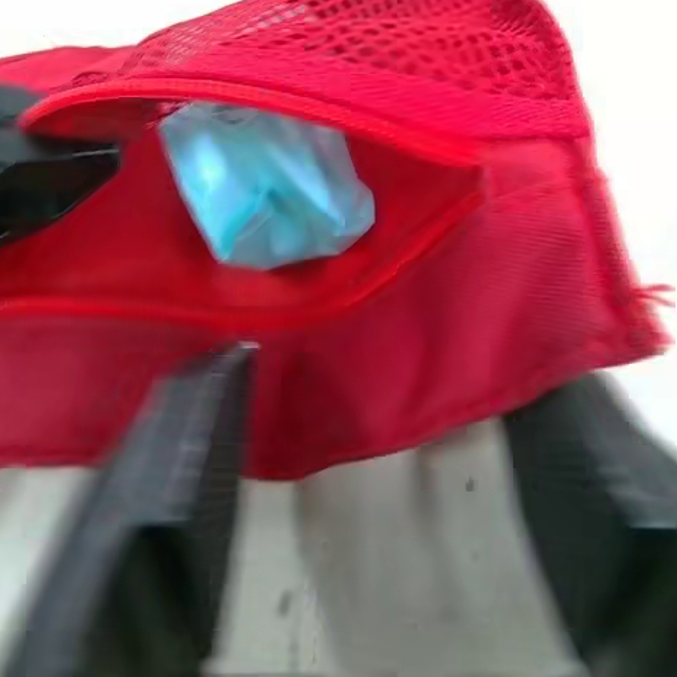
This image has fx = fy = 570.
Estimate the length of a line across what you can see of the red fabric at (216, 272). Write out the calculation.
Physical span ≈ 9.3 cm
Opposite edges: (153, 35), (272, 477)
Apparent span = √((272 − 153)² + (477 − 35)²) = 458 px
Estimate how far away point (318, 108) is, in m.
0.091
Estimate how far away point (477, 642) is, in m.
0.086
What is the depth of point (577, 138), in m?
0.096
